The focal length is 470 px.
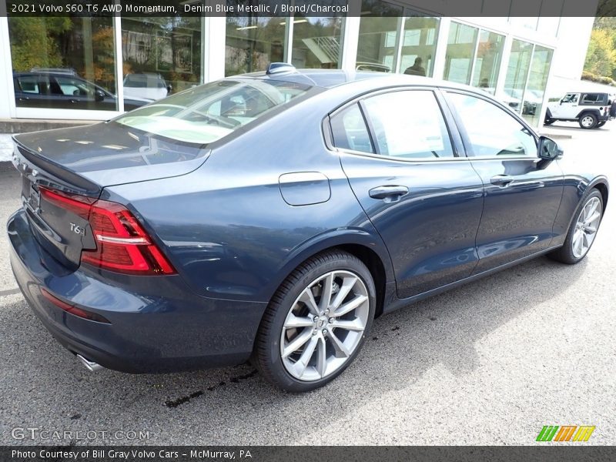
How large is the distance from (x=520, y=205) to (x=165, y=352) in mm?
2634

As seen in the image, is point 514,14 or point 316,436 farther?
point 514,14

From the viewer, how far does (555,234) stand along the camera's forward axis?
12.7 ft

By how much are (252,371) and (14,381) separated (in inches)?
44.9

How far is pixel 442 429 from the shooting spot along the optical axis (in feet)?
7.07

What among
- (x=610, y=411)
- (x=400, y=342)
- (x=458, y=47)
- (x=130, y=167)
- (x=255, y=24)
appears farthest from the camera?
(x=458, y=47)

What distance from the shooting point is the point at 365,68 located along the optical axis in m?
11.7

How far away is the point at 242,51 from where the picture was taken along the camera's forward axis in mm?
9602

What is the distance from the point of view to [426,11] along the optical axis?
1238 centimetres

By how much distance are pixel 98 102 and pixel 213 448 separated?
7881 millimetres

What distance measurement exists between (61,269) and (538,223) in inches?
129

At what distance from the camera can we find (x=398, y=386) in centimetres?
244

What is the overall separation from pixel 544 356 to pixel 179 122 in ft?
8.30

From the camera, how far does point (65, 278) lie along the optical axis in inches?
73.5

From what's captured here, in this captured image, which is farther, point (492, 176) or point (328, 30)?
point (328, 30)

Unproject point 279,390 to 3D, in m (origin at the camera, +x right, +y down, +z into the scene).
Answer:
(-0.14, 0.79, 2.31)

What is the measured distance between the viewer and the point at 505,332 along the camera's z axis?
3076mm

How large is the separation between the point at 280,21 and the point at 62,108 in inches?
189

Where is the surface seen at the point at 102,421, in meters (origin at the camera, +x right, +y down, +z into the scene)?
(-0.90, 0.84, 2.04)

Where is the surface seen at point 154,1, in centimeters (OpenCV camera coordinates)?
(-284, -423, 859)

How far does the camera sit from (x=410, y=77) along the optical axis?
2980 millimetres

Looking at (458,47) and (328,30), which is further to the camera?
(458,47)

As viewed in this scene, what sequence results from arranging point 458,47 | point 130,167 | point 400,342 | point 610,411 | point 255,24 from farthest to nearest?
1. point 458,47
2. point 255,24
3. point 400,342
4. point 610,411
5. point 130,167
